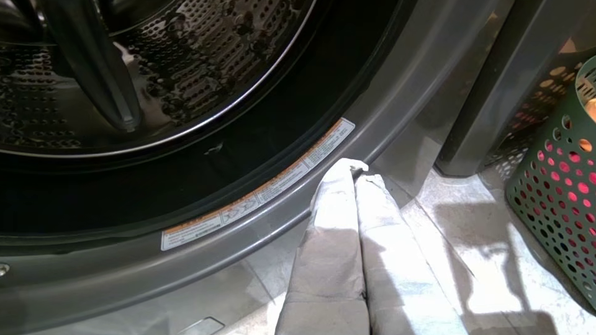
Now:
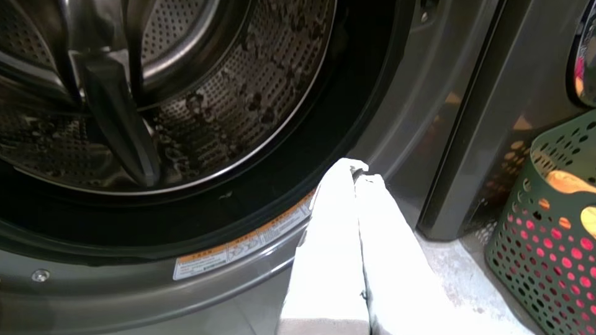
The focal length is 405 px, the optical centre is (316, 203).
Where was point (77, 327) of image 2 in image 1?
[55, 316]
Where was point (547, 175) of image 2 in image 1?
[587, 104]
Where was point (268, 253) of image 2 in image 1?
[268, 213]
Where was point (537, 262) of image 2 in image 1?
[567, 206]
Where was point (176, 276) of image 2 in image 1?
[164, 247]
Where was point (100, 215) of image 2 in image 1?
[65, 188]
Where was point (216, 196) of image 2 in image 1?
[204, 152]
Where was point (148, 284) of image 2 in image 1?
[133, 259]
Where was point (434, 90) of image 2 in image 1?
[470, 13]
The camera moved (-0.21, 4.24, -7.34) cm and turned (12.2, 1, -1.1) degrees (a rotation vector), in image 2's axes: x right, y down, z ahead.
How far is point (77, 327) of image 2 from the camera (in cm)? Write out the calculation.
In image 1: (55, 316)
Lens distortion: small
With the camera's turn undone = (55, 316) rotated by (-12.2, -1, 1.1) degrees = (18, 413)
Disparity in y = 413 − 327 = 86 px
Pixels from centre = 413 − 203 = 210 px
Depth = (focal length × move down − pixels from centre × move ahead) ÷ disparity = (405 × 4.24 − 210 × (-7.34)) ÷ 86 = (1717.2 − (-1541.4)) ÷ 86 = 3258.6 ÷ 86 = 37.9 cm
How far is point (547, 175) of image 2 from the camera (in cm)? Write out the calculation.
In image 1: (587, 104)
Lens distortion: small
With the camera's turn undone = (587, 104) rotated by (-12.2, -1, 1.1) degrees = (571, 198)
Disparity in x = 571 − 547 = 24 px
Pixels from centre = 571 − 316 = 255 px
Depth = (focal length × move right − pixels from centre × move ahead) ÷ disparity = (405 × (-0.21) − 255 × (-7.34)) ÷ 24 = (-85.05 − (-1871.7)) ÷ 24 = 1786.65 ÷ 24 = 74.4 cm
